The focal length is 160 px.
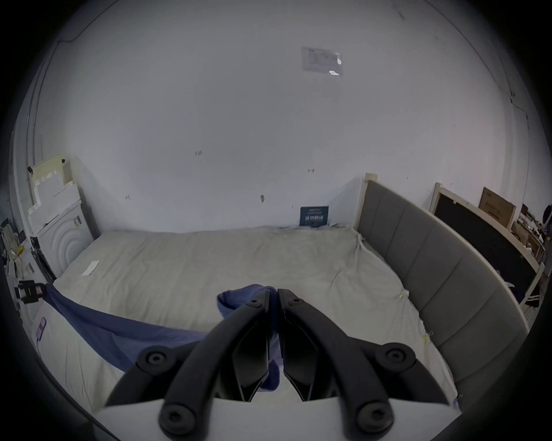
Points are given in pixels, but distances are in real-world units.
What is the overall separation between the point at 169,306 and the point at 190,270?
202mm

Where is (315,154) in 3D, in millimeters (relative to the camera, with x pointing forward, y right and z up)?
(810, 209, 354)

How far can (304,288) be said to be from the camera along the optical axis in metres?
0.553

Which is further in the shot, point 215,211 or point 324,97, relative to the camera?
point 215,211

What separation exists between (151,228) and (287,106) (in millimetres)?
1168

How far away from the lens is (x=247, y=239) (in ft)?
2.791

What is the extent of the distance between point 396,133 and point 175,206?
1454mm

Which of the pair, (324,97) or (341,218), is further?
(341,218)

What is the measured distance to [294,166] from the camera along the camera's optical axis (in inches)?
33.02

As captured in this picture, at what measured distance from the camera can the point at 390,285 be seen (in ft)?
1.594

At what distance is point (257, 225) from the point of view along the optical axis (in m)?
0.985

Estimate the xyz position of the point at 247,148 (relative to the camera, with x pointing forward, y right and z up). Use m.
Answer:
(0.778, -0.150, 0.375)

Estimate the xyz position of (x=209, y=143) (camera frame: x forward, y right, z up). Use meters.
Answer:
(0.749, -0.348, 0.406)

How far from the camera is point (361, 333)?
0.371 meters

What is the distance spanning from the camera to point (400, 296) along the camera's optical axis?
17.21 inches

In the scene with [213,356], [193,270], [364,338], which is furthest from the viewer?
[193,270]

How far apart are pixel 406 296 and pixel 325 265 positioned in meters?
0.354

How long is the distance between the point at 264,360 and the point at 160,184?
3.501ft

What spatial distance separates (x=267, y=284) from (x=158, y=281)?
1.582ft

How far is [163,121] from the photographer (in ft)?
2.147

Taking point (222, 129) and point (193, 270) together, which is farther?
point (222, 129)

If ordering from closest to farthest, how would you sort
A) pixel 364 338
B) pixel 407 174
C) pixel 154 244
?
pixel 364 338 < pixel 154 244 < pixel 407 174

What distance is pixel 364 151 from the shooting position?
801 mm
